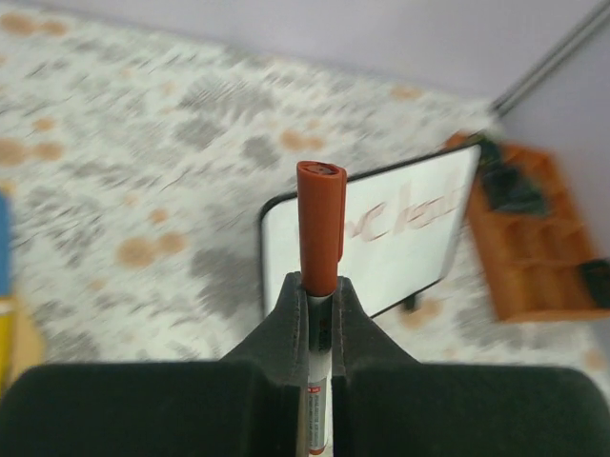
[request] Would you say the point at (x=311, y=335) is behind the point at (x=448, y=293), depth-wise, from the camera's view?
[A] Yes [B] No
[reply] B
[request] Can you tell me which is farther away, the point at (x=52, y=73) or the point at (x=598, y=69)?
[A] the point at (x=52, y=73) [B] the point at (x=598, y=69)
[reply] B
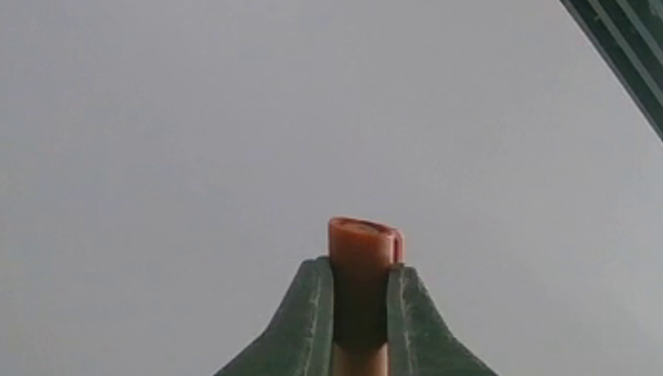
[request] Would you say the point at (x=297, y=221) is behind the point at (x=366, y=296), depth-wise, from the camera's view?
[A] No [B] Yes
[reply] B
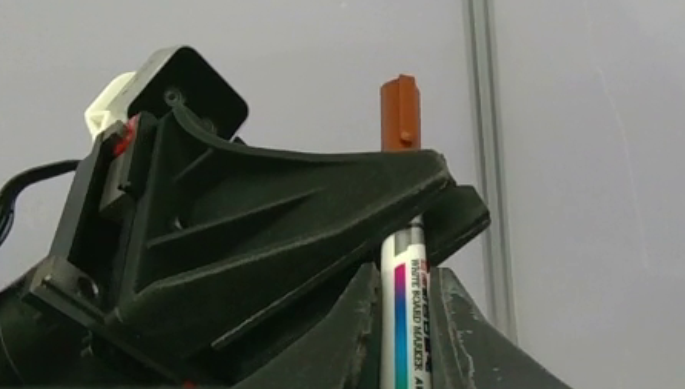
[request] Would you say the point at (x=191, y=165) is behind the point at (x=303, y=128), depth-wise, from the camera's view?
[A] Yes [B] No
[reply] B
